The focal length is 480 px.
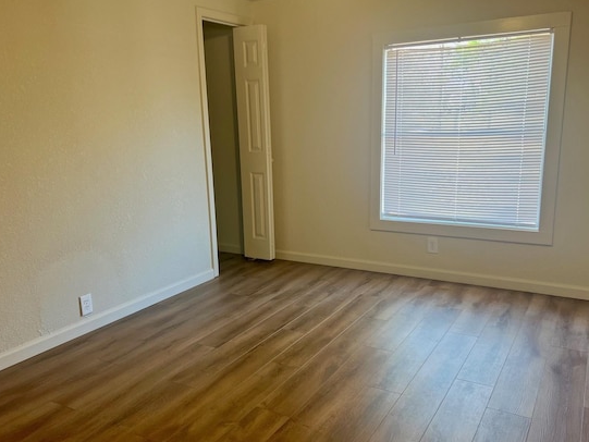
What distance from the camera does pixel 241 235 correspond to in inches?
201

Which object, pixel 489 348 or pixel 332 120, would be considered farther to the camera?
pixel 332 120

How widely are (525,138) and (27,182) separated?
3390 mm

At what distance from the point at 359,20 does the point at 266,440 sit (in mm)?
3388

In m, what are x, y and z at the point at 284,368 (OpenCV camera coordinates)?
(-0.05, 0.82, 2.68)

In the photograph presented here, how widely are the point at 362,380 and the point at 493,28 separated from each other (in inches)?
106

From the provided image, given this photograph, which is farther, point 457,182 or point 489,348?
point 457,182

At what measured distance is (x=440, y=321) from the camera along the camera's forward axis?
3257 mm

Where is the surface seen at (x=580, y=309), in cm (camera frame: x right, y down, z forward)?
(203, 63, 341)

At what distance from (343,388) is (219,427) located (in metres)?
0.67

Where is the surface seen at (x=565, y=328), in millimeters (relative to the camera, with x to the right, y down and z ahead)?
(1754, 695, 3117)

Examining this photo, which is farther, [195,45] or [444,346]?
[195,45]

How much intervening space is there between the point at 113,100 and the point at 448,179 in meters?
2.62

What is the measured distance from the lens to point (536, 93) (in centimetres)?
354

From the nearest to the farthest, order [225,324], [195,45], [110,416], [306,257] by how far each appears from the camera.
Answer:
[110,416] < [225,324] < [195,45] < [306,257]

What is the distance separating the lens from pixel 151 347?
299cm

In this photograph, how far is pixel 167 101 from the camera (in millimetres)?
3726

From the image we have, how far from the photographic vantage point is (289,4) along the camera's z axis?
439cm

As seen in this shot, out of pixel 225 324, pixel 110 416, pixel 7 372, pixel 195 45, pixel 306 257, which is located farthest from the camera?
pixel 306 257

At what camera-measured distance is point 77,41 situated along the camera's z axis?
9.88 ft

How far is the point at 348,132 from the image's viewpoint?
432 centimetres

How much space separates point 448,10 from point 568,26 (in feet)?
2.79

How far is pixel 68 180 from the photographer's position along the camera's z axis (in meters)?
3.02
